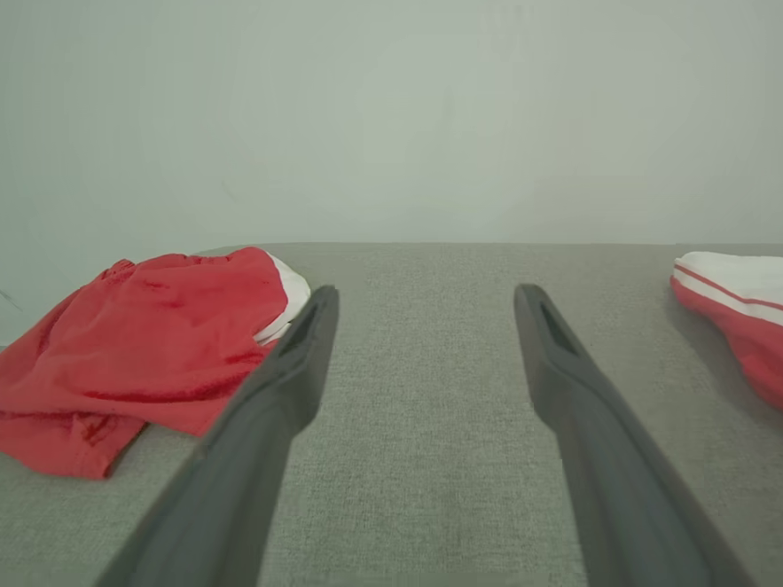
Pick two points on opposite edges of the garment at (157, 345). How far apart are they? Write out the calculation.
Real size ≈ 22.7 cm
Opposite edges: (21, 461), (267, 253)
Size in the image = √((267 − 21)² + (461 − 253)²) = 322 px
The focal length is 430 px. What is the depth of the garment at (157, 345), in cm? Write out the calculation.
Depth = focal length × real size ÷ size in the image = 430 × 22.7 ÷ 322 = 30.3 cm
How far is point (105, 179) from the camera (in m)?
0.64
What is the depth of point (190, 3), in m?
0.54
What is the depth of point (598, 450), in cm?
6.7
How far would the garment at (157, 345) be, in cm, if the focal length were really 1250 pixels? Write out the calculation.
Depth = focal length × real size ÷ size in the image = 1250 × 22.7 ÷ 322 = 88.1 cm
